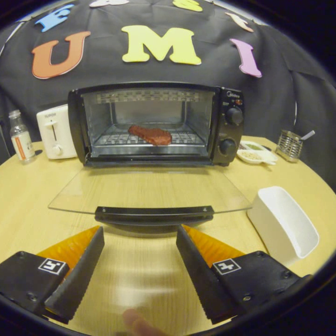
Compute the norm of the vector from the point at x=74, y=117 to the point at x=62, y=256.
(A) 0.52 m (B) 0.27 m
(B) 0.27 m
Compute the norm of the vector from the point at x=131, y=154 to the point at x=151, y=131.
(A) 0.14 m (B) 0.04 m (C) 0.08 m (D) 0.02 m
(C) 0.08 m
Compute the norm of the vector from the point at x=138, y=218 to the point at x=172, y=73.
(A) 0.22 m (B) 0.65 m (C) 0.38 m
(B) 0.65 m
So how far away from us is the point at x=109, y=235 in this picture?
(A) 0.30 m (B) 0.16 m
(B) 0.16 m
